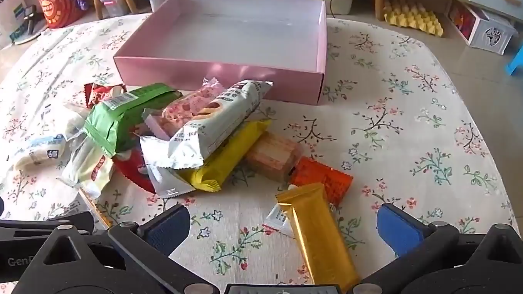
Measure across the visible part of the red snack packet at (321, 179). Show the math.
Actual span ≈ 5.0 cm
Edge pixels: (295, 166), (345, 192)
Span in pixels = √((345 - 295)² + (192 - 166)²) = 56 px
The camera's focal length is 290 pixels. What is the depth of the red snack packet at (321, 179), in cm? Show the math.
Distance = focal length · actual span / span in pixels = 290 · 5.0 / 56 = 25.9 cm
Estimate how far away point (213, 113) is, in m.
0.219
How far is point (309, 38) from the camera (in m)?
0.410
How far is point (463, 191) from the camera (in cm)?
24.9
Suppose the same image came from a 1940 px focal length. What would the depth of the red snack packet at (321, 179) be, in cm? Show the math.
Distance = focal length · actual span / span in pixels = 1940 · 5.0 / 56 = 173.2 cm
